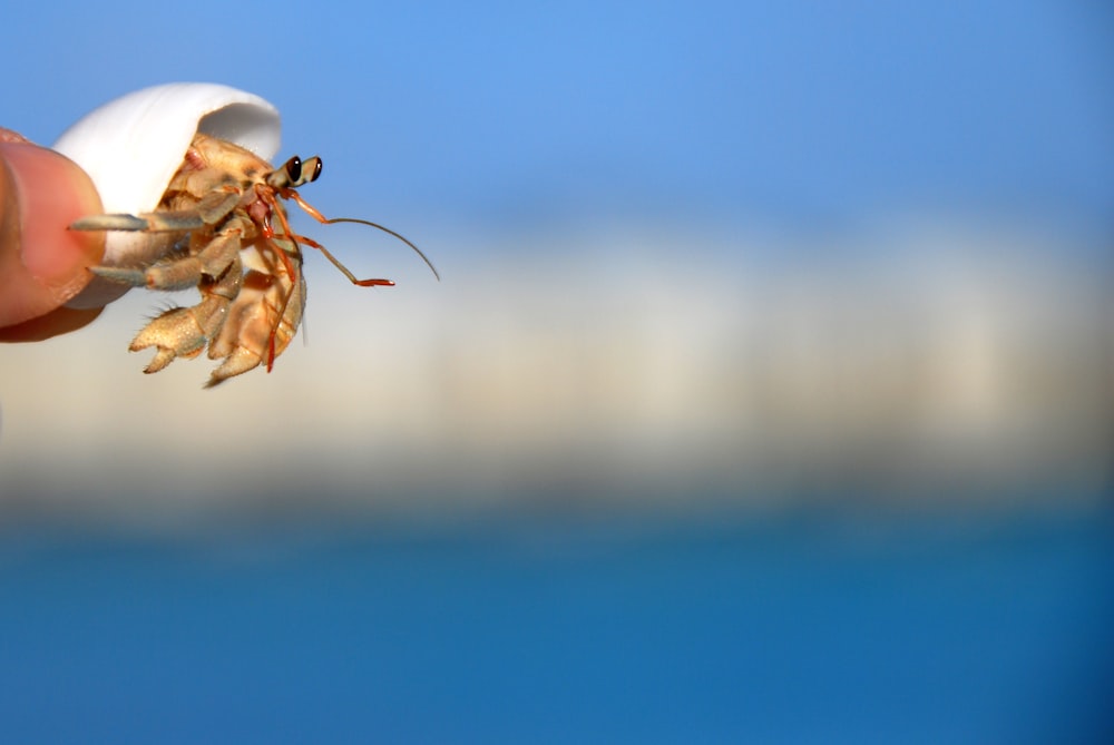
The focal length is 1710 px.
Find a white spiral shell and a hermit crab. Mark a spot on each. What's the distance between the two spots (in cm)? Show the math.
White spiral shell: pixel (156, 154), depth ≈ 15.6 cm
Hermit crab: pixel (202, 221), depth ≈ 15.7 cm
Gap across the image ≈ 0.7 cm
Depth gap = 15.7 − 15.6 = 0.1 cm
Total distance = √(gap across the image² + depth gap²) = √(0.7² + 0.1²) = 0.7 cm
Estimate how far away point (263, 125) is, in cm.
17.9
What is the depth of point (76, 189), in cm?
14.9
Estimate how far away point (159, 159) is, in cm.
15.6
